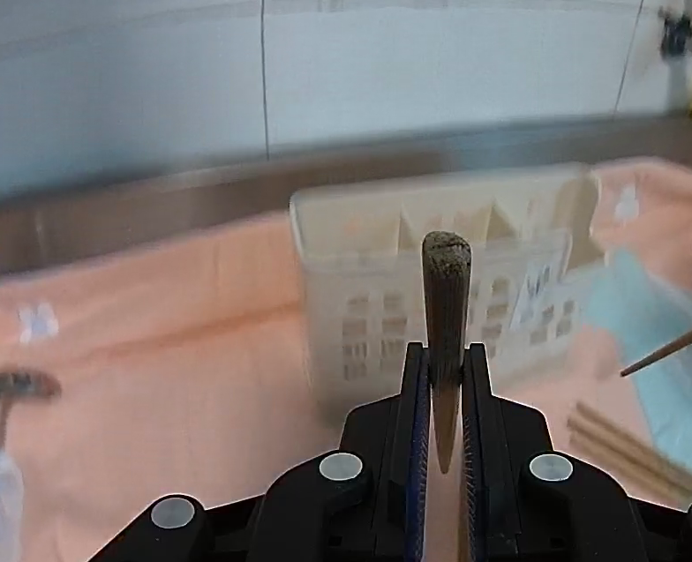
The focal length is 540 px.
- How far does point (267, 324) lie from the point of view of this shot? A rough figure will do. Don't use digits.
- Forty-two centimetres.
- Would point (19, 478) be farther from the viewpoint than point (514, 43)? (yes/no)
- No.
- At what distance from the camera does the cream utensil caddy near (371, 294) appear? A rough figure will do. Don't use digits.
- Twenty-eight centimetres.
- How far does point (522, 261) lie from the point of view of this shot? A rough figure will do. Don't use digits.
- Twenty-eight centimetres.
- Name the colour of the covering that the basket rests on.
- peach or light orange
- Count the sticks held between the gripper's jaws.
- one
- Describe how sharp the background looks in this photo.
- blurry
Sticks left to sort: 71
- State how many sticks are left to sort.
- 71 sticks
